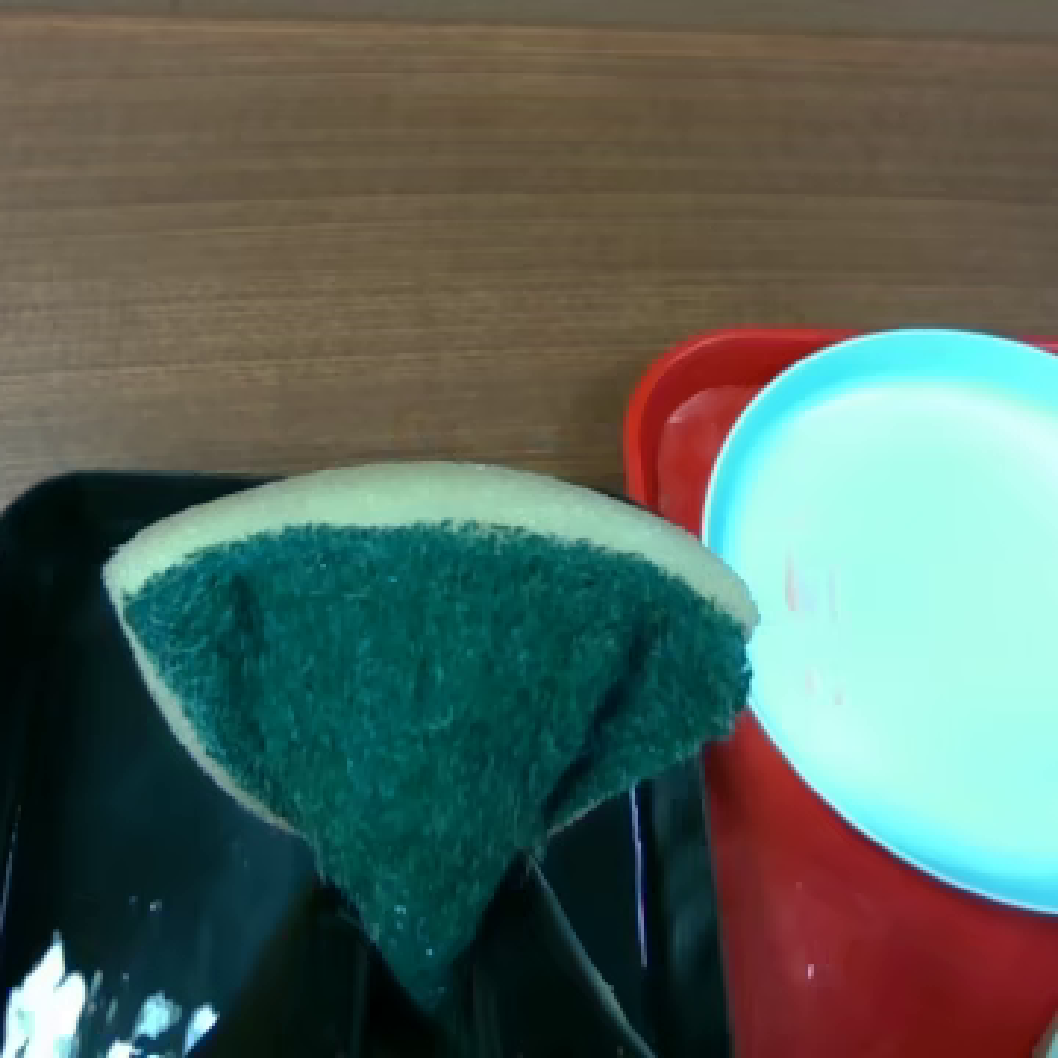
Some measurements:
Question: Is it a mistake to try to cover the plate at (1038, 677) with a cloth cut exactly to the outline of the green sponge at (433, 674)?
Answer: Yes

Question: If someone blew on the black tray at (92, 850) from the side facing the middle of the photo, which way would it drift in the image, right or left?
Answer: Left

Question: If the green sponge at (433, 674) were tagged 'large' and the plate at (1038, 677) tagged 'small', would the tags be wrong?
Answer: Yes

